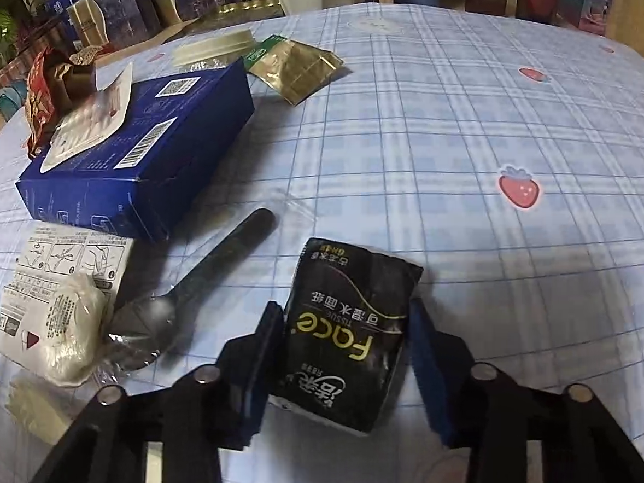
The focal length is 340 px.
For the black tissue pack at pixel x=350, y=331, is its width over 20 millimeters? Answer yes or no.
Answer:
yes
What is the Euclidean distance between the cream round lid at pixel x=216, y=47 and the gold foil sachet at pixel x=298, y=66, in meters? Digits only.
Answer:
0.10
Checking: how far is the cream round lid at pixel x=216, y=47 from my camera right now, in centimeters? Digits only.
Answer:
26
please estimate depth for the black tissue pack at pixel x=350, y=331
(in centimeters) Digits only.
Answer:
11
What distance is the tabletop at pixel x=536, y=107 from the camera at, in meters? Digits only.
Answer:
0.21
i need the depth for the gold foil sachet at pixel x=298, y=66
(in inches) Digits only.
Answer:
9
